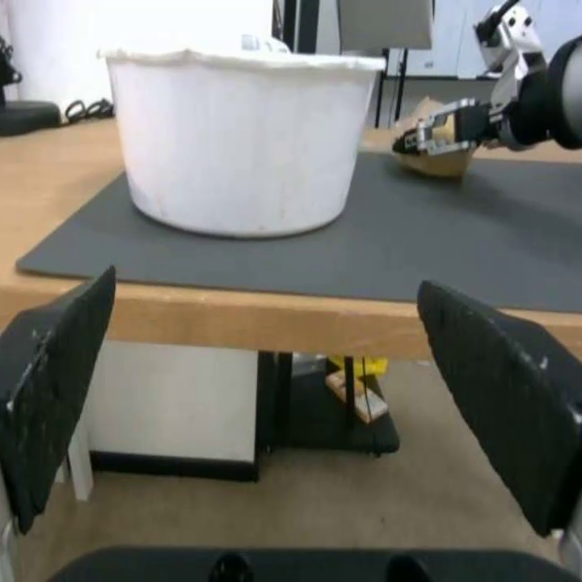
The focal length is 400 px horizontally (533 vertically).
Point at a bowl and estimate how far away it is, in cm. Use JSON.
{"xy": [236, 137], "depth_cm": 26.6}
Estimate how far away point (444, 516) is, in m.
1.062
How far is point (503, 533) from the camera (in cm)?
103.0
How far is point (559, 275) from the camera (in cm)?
27.9
